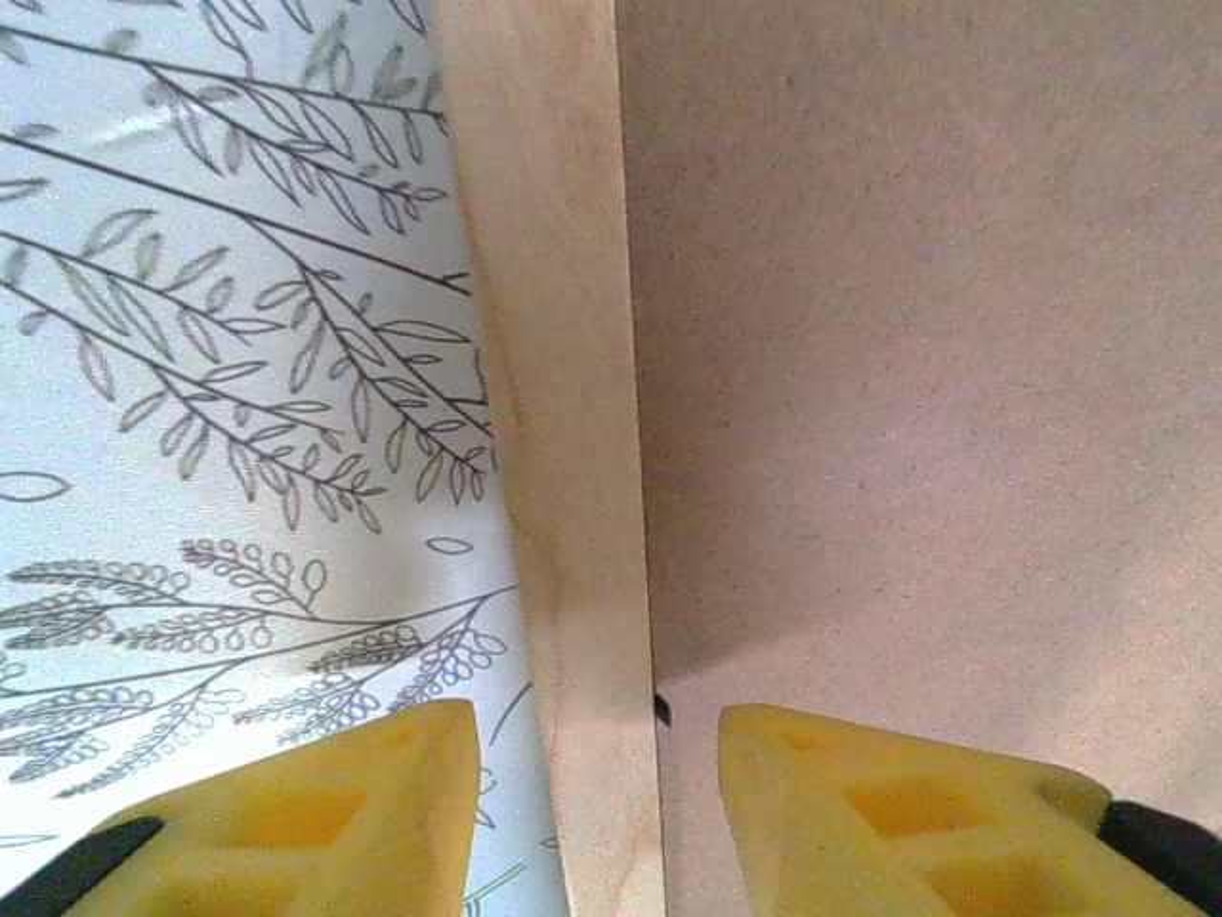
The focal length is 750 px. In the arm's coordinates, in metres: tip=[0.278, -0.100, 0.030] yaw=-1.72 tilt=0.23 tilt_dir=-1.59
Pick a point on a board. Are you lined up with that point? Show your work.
Board: pixel (917, 344)
Going straight down, the gripper lands at: (626, 716)
Gap right in the image ≈ 0.038 m
Gap up in the image ≈ 0.045 m
Image right, in the arm's axes = (cos(yaw), sin(yaw)) = (cos(-1.72), sin(-1.72)) = (-0.149, -0.989)
Image up, in the arm's axes = (-sin(yaw), cos(yaw)) = (0.989, -0.149)
Move = gap right · image right + gap up · image up = 0.038 · (-0.149, -0.989) + 0.045 · (0.989, -0.149) = (0.039, -0.044) m
New position = tip + move = (0.278, -0.100) + (0.039, -0.044) = (0.317, -0.144) m
Length of the move = √(0.039² + (-0.044)²) = 0.059 m
Lined up (within 0.02 m)? 0.059 ≥ 0.02, so no
